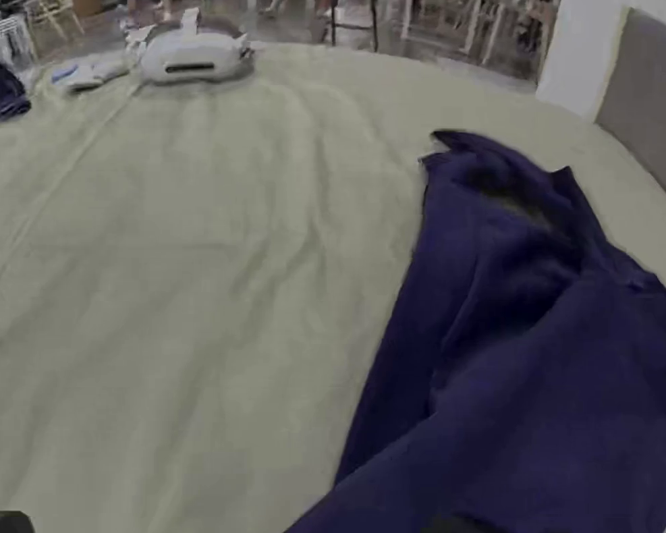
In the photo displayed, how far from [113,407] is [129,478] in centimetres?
4.6

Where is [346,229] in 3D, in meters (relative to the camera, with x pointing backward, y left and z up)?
(-0.329, -0.012, 0.031)

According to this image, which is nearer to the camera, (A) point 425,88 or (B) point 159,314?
(B) point 159,314

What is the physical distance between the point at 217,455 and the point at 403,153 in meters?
0.39

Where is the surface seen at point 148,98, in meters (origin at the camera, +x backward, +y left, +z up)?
(-0.508, 0.258, 0.269)

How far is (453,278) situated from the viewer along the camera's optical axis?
273mm

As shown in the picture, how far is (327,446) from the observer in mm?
197

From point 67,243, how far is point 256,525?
10.68 inches

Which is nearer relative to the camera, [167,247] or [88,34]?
[167,247]

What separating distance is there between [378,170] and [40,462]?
0.40 m

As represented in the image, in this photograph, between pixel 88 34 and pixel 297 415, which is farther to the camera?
pixel 88 34

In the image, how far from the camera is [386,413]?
210 mm

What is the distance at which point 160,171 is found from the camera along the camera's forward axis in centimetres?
36.0

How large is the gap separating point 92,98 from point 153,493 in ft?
2.02

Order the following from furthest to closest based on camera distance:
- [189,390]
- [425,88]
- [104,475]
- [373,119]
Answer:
[425,88] > [373,119] > [189,390] > [104,475]

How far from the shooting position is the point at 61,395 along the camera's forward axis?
181 mm

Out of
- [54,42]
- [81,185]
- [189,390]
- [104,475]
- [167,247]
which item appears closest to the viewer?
[104,475]

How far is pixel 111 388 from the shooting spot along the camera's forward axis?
0.19 meters

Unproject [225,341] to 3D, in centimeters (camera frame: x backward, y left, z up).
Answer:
(-23.1, 6.7, -4.7)

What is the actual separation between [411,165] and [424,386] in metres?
0.28

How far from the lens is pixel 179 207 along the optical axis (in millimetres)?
320

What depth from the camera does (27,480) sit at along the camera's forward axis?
0.14 metres

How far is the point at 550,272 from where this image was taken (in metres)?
0.30
